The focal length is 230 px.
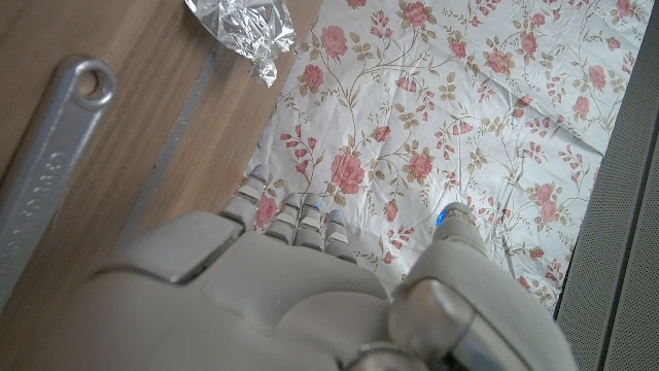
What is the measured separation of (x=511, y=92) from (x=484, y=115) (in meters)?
0.092

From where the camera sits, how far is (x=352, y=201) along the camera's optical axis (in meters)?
0.519

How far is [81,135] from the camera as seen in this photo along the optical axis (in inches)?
4.63

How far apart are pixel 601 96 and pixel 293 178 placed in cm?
87.3

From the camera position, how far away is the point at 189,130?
0.219 metres

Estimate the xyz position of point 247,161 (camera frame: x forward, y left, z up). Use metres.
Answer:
(0.448, 0.169, 0.058)

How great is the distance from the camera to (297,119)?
1.644ft

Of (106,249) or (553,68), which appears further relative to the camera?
(553,68)

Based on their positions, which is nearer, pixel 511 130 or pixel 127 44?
pixel 127 44

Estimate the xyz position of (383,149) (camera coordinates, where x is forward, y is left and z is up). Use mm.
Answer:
(541, -117, 95)

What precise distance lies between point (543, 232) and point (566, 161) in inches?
7.63

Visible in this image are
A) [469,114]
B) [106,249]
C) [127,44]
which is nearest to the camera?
[127,44]

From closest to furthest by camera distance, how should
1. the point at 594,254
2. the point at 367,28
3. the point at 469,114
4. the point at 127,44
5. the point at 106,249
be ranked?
the point at 127,44
the point at 106,249
the point at 367,28
the point at 469,114
the point at 594,254

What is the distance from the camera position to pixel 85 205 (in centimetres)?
14.3

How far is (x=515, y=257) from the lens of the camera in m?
0.598

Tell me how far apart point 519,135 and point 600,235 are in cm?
92.2

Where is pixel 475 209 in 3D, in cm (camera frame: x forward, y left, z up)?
(57.4, -35.4, -3.8)

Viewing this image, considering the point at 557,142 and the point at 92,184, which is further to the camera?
the point at 557,142

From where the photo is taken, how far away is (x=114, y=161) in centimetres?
15.1

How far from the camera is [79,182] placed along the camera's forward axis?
0.438 feet

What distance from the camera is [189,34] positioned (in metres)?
0.169

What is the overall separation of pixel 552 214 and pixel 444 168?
1.116ft

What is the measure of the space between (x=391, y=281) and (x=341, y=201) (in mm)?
212
